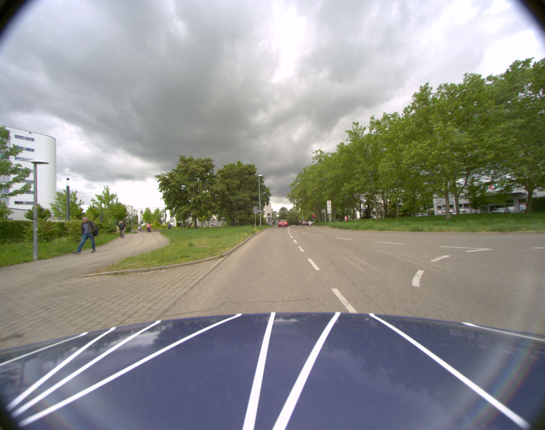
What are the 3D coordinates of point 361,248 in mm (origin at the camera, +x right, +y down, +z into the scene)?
(4290, 1540, 9359)

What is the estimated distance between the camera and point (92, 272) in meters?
5.98

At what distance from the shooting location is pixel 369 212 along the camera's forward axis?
196 feet

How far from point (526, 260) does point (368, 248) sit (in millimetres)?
4830

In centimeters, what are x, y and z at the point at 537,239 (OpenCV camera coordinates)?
(1443, 123, 1046)

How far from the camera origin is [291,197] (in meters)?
55.7

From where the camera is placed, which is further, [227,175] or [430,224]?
[227,175]

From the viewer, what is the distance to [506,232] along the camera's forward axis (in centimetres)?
1235

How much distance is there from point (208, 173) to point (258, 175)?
810cm

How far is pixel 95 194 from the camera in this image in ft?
85.3

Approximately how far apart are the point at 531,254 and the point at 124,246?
2033cm

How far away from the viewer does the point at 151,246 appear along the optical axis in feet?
39.2

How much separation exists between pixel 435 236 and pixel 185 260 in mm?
15593

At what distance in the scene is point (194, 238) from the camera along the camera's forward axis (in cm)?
1420

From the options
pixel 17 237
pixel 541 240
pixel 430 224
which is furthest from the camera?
pixel 430 224

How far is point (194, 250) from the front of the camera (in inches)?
361

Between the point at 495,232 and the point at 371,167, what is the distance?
14.0 m

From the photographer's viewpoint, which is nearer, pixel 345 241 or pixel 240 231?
pixel 345 241

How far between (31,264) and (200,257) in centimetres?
672

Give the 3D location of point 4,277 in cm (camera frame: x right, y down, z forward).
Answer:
(-818, 184, 582)

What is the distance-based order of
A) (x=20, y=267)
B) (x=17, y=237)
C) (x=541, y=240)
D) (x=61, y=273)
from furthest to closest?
(x=17, y=237), (x=541, y=240), (x=20, y=267), (x=61, y=273)

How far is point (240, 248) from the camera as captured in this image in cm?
1008
